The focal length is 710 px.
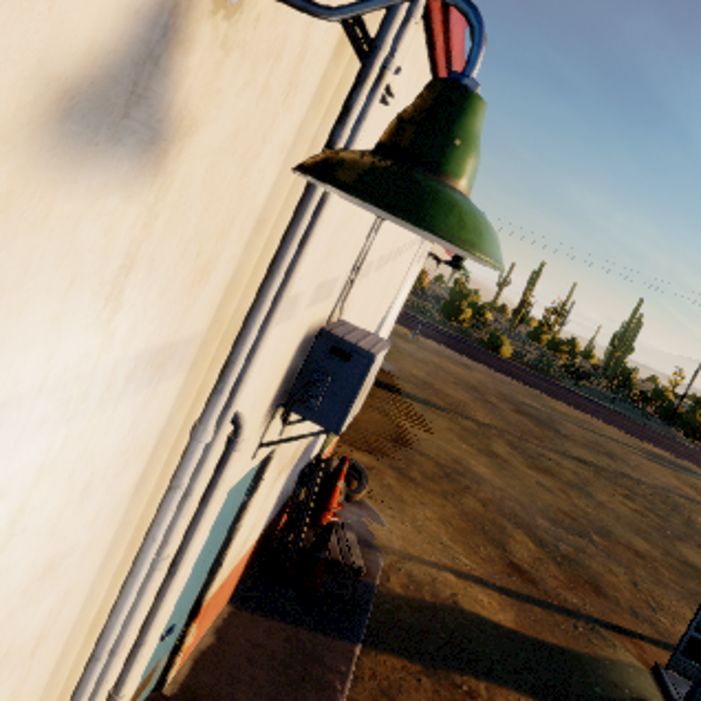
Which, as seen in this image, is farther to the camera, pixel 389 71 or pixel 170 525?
pixel 170 525

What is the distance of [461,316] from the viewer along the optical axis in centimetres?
4545

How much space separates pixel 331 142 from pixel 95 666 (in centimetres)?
199

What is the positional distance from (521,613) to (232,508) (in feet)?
21.0

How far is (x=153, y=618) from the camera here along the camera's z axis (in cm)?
319

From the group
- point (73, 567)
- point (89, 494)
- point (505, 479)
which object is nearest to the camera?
point (89, 494)

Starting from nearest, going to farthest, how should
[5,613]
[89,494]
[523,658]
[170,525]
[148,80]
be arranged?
[148,80] < [5,613] < [89,494] < [170,525] < [523,658]

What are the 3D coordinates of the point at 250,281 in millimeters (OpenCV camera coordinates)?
(-348, -250, 2487)

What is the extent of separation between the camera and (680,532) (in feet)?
61.8

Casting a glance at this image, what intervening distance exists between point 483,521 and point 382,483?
2.11 metres

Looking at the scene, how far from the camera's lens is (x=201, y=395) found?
8.57 feet

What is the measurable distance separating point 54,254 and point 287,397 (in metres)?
2.98

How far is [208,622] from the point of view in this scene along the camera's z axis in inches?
249

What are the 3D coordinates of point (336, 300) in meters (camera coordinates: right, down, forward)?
(-0.08, -0.33, 4.53)

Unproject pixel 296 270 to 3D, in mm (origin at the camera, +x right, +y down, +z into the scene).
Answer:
(-188, -293, 2519)

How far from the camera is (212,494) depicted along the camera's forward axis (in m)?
3.08

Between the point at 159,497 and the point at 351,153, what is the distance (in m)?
1.89

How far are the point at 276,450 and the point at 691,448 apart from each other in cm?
3821

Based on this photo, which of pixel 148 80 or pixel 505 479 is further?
pixel 505 479

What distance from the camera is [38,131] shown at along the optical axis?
1061 millimetres

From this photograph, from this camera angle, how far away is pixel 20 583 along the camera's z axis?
1861 mm

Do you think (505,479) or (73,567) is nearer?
(73,567)

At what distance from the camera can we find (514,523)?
45.0ft
